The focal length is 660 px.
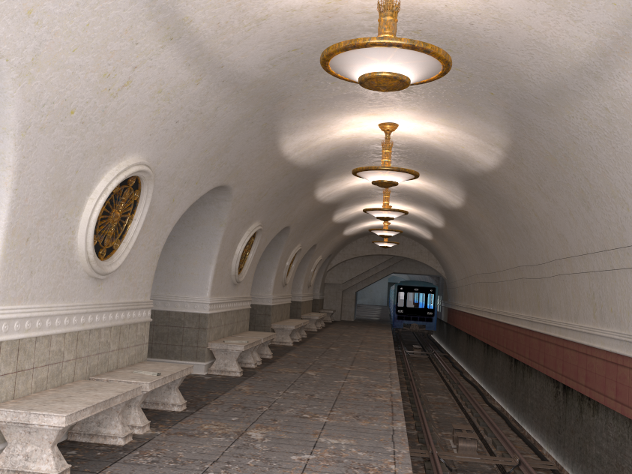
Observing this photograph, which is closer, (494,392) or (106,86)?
(106,86)

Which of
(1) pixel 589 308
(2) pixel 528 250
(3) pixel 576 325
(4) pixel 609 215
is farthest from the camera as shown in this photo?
(2) pixel 528 250

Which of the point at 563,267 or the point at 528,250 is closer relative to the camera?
the point at 563,267

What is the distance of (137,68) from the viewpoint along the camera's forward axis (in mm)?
5248

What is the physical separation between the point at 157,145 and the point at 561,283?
671cm

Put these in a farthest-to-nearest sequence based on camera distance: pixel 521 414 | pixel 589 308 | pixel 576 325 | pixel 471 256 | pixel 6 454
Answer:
pixel 471 256 → pixel 521 414 → pixel 576 325 → pixel 589 308 → pixel 6 454

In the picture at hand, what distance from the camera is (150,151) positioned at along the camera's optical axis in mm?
6510

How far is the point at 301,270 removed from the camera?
22591 millimetres

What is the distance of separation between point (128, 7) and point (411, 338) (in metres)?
35.4

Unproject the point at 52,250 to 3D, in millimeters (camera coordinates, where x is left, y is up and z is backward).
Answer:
(2194, -116, -5533)

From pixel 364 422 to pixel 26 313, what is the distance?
404 centimetres

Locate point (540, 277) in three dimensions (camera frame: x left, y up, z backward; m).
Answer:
(-3.90, -0.71, -11.56)

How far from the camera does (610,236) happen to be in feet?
25.1

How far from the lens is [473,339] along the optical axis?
21.2 meters

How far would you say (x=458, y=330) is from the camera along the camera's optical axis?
25.6 m

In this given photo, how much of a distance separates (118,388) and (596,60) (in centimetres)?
492

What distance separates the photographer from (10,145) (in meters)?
4.53

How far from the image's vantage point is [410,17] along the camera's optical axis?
6.03 m

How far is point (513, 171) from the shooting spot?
9655 millimetres

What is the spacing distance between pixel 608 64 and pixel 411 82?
1.61 metres

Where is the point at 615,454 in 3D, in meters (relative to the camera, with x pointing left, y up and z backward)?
(-3.62, -2.64, -8.06)

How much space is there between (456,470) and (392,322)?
25245 mm

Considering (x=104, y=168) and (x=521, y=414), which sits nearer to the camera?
(x=104, y=168)
